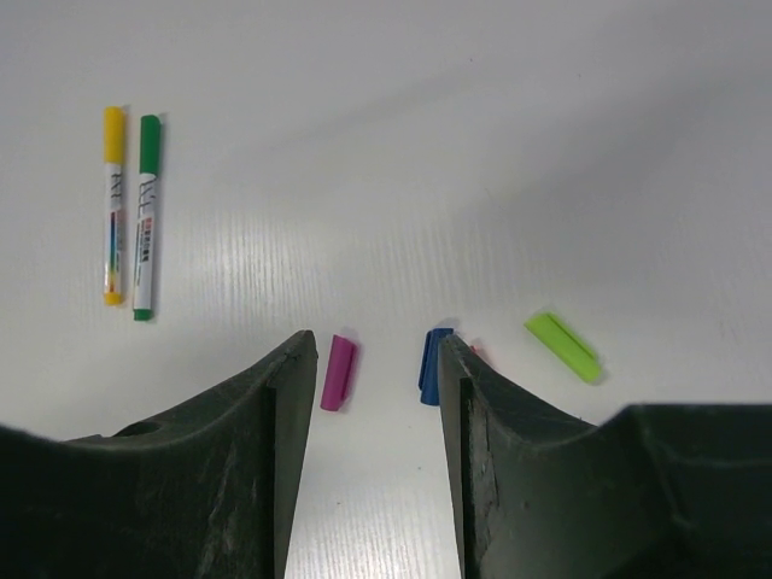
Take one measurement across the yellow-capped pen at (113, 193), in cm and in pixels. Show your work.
Physical size ≈ 14.1 cm
Edges: (113, 106), (113, 304)
Size in pixels = 304 − 106 = 198 px
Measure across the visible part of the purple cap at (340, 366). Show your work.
Physical size ≈ 4.0 cm
Edges: (332, 410), (346, 339)
Size in pixels = √((346 − 332)² + (410 − 339)²) = 72 px
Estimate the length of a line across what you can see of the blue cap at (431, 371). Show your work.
Physical size ≈ 4.0 cm
Edges: (425, 403), (440, 328)
Size in pixels = √((440 − 425)² + (403 − 328)²) = 76 px
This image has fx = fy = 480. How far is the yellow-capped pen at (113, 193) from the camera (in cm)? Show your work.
Distance = focal length × physical size ÷ size in pixels = 480 × 14.1 ÷ 198 = 34.2 cm
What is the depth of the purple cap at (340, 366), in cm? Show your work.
Distance = focal length × physical size ÷ size in pixels = 480 × 4.0 ÷ 72 = 26.7 cm
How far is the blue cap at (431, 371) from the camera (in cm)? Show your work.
Distance = focal length × physical size ÷ size in pixels = 480 × 4.0 ÷ 76 = 25.3 cm
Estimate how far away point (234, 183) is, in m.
0.31
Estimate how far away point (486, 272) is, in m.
0.26
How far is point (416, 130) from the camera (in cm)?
27.9
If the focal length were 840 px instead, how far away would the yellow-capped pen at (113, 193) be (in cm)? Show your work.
Distance = focal length × physical size ÷ size in pixels = 840 × 14.1 ÷ 198 = 59.8 cm
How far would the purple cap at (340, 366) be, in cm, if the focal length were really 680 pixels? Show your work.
Distance = focal length × physical size ÷ size in pixels = 680 × 4.0 ÷ 72 = 37.8 cm
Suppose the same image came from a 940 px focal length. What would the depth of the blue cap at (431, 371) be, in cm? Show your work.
Distance = focal length × physical size ÷ size in pixels = 940 × 4.0 ÷ 76 = 49.5 cm
